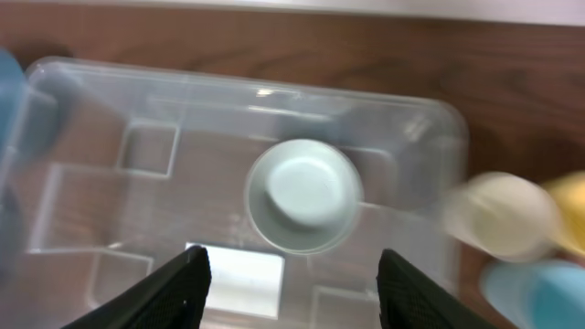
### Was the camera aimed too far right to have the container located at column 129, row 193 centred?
yes

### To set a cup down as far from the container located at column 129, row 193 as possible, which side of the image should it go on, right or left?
right

